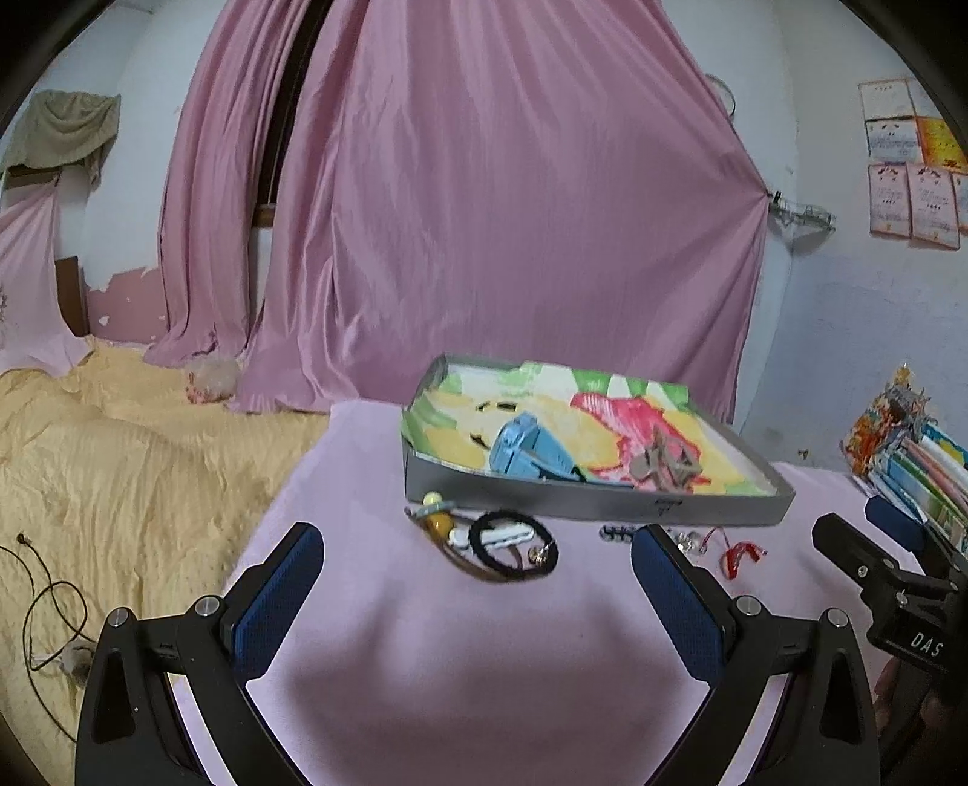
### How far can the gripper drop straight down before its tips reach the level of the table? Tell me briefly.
The tips are 71 millimeters up.

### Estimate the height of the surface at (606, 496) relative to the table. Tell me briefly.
Its height is 27 millimeters.

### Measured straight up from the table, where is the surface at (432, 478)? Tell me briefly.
It's 23 millimeters up.

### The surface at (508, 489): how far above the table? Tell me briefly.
It's 24 millimeters up.

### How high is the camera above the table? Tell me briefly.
It's 161 millimeters up.

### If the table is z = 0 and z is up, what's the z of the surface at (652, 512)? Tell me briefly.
It's 16 millimeters up.

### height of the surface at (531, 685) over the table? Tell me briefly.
Its height is 0 millimeters.

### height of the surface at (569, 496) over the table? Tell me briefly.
It's 24 millimeters up.

